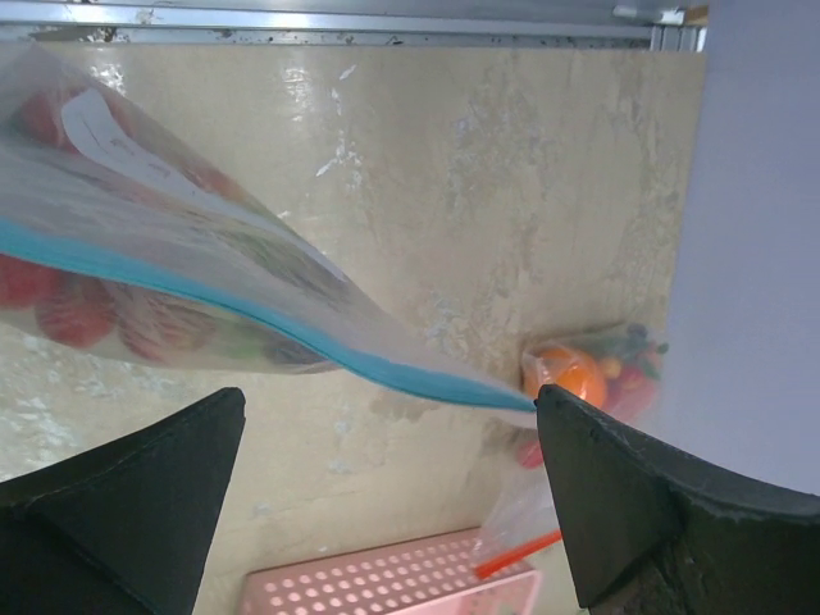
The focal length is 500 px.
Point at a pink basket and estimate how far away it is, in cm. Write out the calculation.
Position in the image: (423, 575)
Opposite edges: (258, 572), (538, 572)
Apparent size = 538 - 258 = 280 px
Actual size ≈ 27.1 cm
Distance from the camera = focal length * actual size / apparent size = 500 * 27.1 / 280 = 48.4 cm
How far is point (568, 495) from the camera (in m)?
0.120
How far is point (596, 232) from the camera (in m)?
0.511
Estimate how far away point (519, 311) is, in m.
0.488
